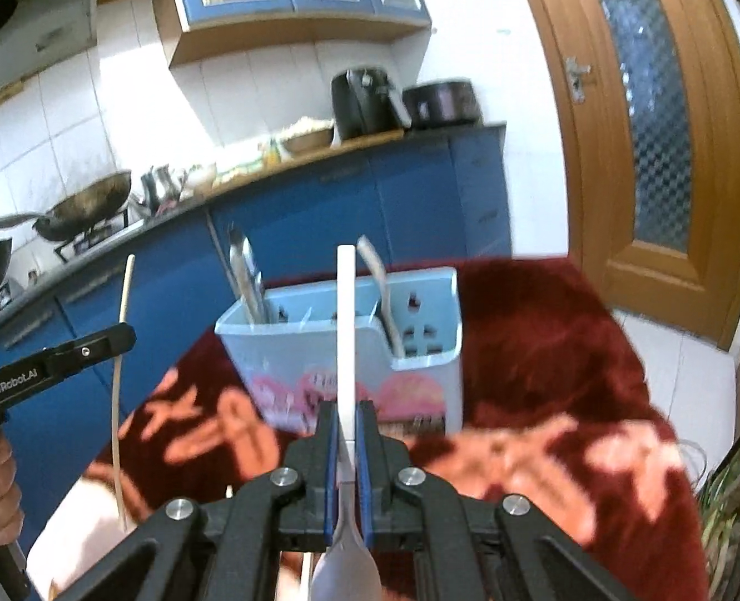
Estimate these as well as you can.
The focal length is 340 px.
the spot at pixel x=446, y=242 distance to camera (metres): 1.19
straight-line distance the spot at pixel x=629, y=258 to the spot at pixel x=259, y=458 (metres): 1.46
camera depth of the spot at pixel x=629, y=258 (metres): 1.09
camera-to-spot at pixel x=621, y=274 distance (metres): 1.15
the spot at pixel x=428, y=291 distance to camera (metres): 0.26
the spot at pixel x=344, y=113/the spot at pixel x=259, y=458 farther from lens: spot at pixel x=344, y=113
lens-to-spot at pixel x=434, y=104 distance (metres): 1.19
